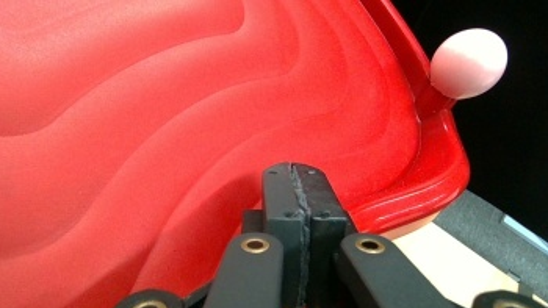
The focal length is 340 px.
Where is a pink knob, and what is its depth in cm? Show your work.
Position in the image: (468, 63)
Opposite edges: (446, 41), (491, 86)
Size in pixels = sqrt((491 - 446)**2 + (86 - 41)**2) = 64 px
Actual size ~ 3.0 cm
Distance from the camera = focal length * actual size / size in pixels = 340 * 3.0 / 64 = 15.9 cm
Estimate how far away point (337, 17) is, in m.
0.161
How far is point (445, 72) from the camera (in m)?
0.160
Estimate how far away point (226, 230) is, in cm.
9.8
